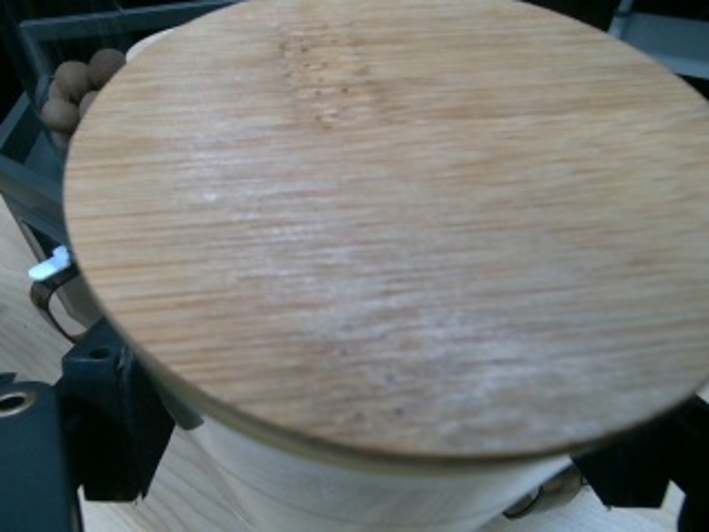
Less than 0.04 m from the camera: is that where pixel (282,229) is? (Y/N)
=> N
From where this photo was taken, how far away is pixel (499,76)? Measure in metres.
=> Around 0.083 m.
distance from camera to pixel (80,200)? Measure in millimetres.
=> Estimated at 60 mm.
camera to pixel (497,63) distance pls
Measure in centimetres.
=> Close to 8.5 cm.
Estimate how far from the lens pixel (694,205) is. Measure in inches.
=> It's 2.7 in away.
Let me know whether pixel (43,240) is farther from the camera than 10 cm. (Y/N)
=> Y
